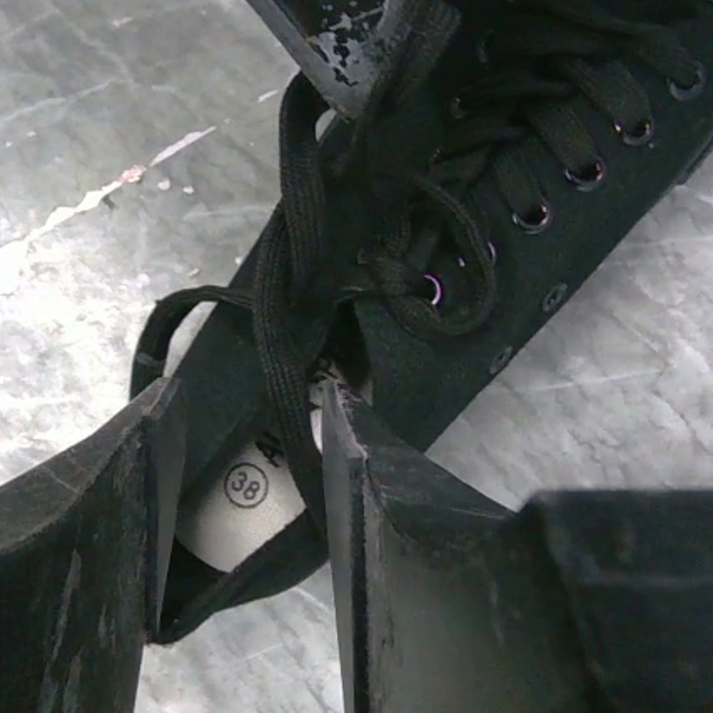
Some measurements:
For alignment with the black shoe near (628, 10), the direction of travel is right.
The approach depth from the fingertips to the black shoe near (628, 10) is about 85 mm.
